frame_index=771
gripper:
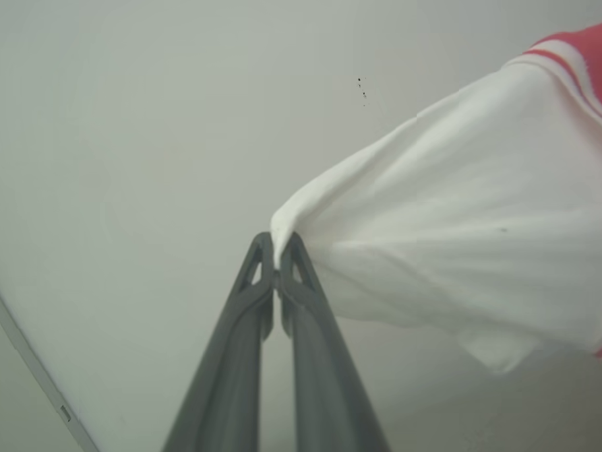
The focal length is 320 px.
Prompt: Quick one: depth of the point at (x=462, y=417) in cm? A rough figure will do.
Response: ~48 cm

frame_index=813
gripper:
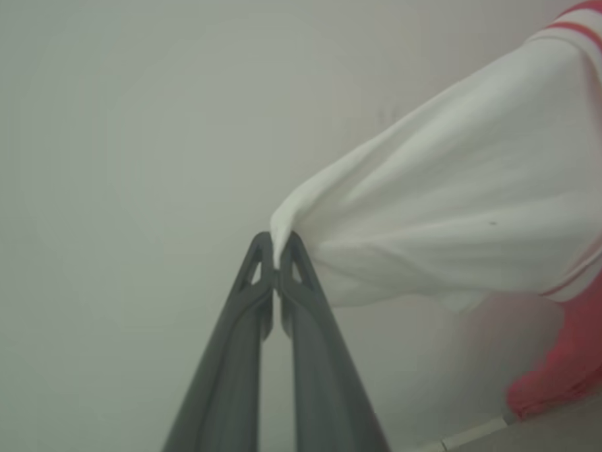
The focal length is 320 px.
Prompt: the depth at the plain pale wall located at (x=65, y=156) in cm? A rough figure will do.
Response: ~28 cm

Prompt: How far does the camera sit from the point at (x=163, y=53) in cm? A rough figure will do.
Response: ~25 cm

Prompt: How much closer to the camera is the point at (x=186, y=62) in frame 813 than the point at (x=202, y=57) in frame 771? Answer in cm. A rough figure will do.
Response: 29 cm

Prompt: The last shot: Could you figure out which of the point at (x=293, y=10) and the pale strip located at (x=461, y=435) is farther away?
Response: the pale strip located at (x=461, y=435)

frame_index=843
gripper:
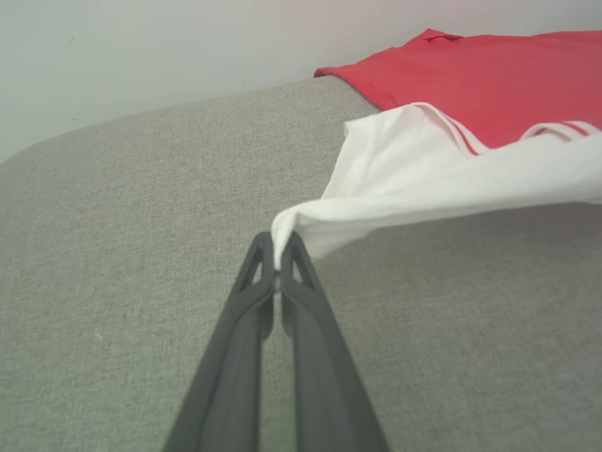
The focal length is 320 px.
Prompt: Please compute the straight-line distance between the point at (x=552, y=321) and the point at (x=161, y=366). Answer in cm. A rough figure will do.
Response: ~18 cm

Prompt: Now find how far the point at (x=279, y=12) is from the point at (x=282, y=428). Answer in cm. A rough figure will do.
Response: ~47 cm

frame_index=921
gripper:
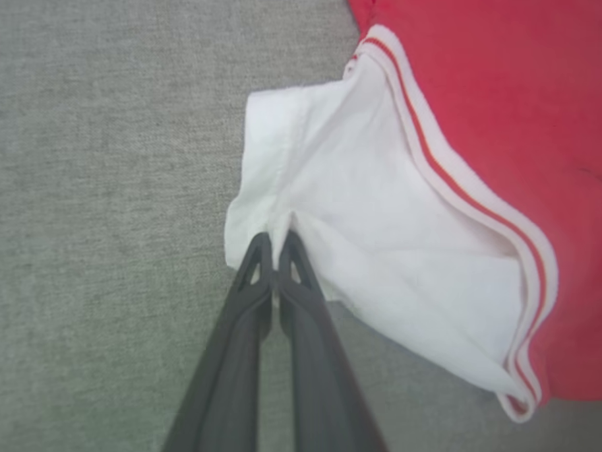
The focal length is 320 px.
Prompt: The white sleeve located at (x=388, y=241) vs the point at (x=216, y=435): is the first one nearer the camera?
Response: no

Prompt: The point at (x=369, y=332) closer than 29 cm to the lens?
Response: yes

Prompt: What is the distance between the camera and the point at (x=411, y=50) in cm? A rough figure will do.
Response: ~14 cm

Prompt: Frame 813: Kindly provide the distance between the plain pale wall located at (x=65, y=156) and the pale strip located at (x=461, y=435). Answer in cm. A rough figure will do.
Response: ~52 cm

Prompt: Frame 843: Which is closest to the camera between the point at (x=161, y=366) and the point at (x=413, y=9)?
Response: the point at (x=161, y=366)

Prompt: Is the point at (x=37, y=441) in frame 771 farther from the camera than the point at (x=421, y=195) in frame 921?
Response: yes

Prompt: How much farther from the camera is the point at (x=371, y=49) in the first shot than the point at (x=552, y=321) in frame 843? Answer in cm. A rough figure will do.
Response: 39 cm

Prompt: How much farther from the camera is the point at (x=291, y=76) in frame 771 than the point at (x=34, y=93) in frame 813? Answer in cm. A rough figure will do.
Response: 29 cm

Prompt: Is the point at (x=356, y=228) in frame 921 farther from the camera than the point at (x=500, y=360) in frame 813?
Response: no

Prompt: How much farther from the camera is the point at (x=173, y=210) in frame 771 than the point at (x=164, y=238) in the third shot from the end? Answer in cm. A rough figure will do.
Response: 29 cm

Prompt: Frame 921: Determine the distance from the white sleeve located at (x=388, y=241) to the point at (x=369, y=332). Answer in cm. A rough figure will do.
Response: ~4 cm

